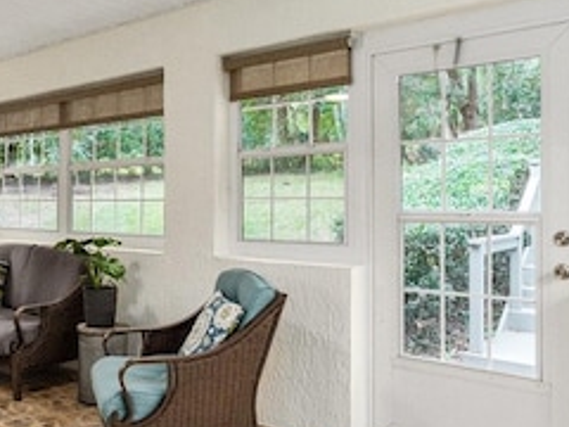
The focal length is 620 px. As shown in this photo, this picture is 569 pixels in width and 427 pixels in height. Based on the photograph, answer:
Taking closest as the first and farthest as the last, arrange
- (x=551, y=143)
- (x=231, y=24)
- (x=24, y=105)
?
(x=551, y=143) → (x=231, y=24) → (x=24, y=105)

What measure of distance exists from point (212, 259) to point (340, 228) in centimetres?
85

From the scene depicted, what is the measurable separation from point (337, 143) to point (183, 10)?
145 cm

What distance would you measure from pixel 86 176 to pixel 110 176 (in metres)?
0.30

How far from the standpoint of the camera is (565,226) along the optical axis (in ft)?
10.5

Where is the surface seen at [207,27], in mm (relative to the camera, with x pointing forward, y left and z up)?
(4056, 546, 1241)

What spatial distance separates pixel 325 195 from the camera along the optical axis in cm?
384

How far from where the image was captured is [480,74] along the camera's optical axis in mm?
3412

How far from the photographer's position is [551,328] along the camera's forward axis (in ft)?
10.6

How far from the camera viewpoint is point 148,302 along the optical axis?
4.39 metres

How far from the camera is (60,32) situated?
456 cm

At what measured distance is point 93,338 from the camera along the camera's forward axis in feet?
12.9

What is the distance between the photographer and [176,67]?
420 cm

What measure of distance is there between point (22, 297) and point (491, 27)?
12.4 ft

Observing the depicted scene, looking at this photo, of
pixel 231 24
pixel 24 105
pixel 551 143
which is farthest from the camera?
pixel 24 105

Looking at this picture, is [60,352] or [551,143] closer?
[551,143]

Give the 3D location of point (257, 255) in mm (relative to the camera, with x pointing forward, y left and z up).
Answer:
(4065, 223, -266)

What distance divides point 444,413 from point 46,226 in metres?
3.58

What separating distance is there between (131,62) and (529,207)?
2.76 m

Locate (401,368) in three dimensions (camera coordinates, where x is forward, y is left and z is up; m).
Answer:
(3.63, -0.58, -0.85)

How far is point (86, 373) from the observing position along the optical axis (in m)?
3.93

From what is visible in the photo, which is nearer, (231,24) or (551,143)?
(551,143)

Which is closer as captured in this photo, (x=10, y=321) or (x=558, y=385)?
(x=558, y=385)
